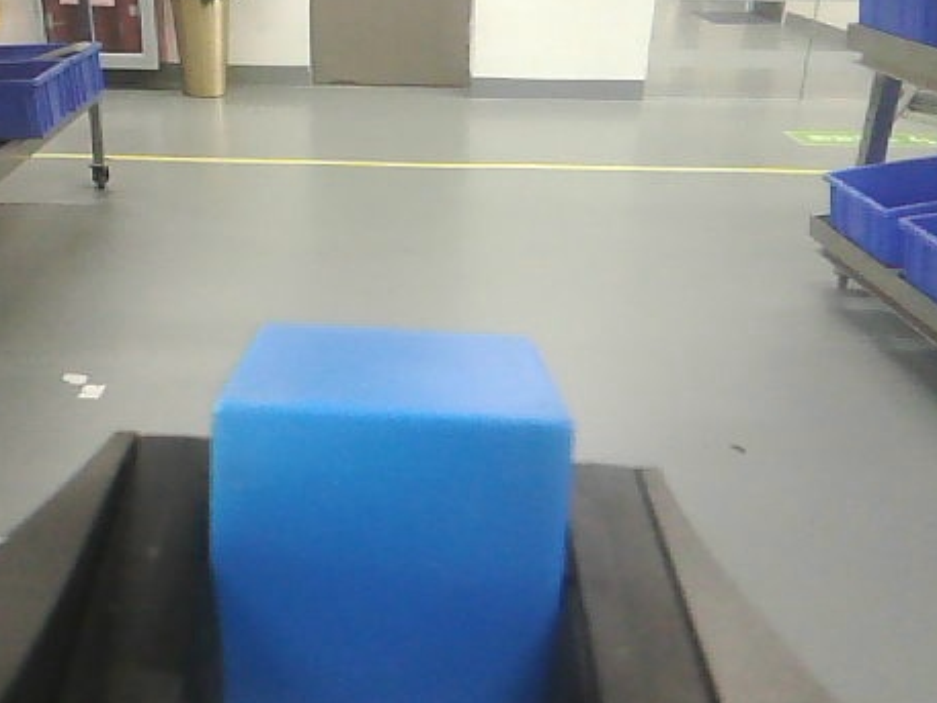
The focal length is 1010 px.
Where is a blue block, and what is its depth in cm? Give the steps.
Position in the image: (390, 494)
Opposite edges: (211, 523), (565, 541)
Apparent span = sqrt((565 - 211)^2 + (541 - 523)^2) = 354 px
True span: about 3.2 cm
Distance from the camera = focal length * true span / apparent span = 1010 * 3.2 / 354 = 9.1 cm
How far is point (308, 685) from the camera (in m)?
0.098
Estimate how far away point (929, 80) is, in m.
2.282
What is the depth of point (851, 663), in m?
1.508
